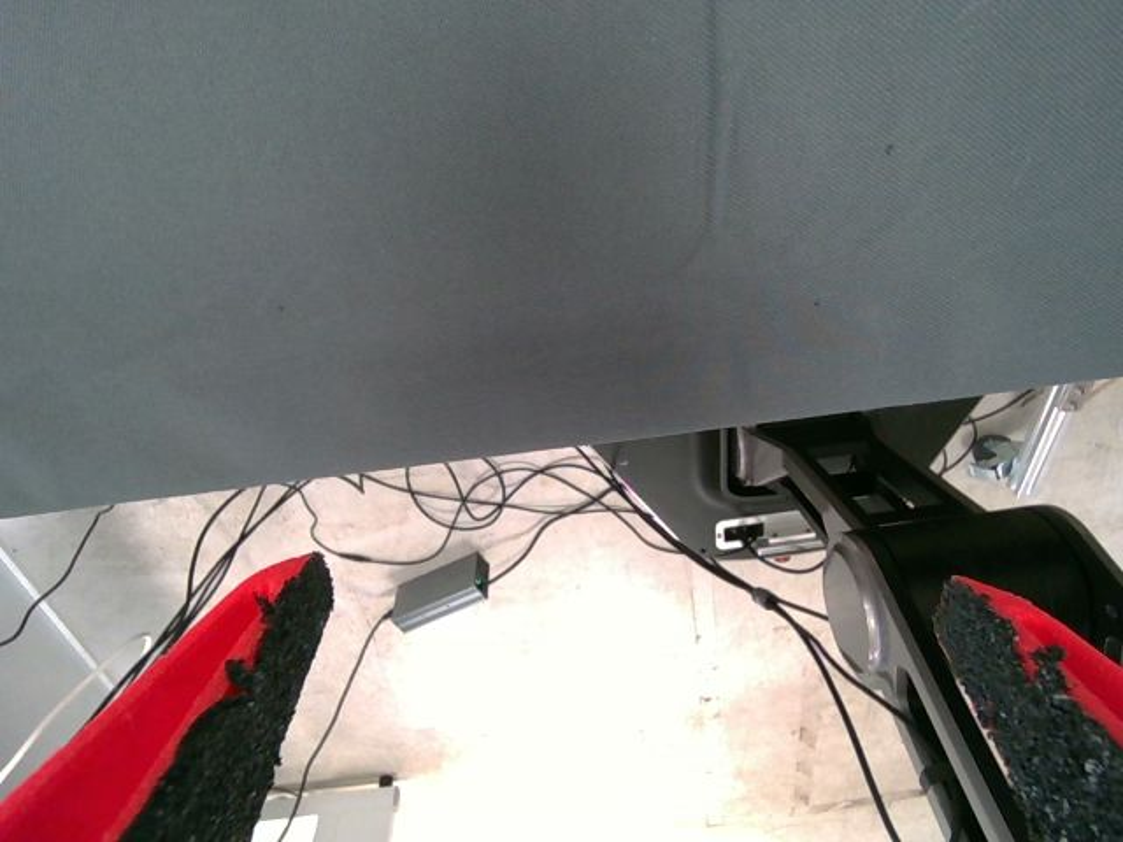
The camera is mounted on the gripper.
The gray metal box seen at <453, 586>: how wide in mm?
93 millimeters.
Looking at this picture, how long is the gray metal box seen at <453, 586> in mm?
215 millimeters.
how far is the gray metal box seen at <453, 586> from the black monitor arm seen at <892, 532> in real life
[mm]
1014 millimeters.
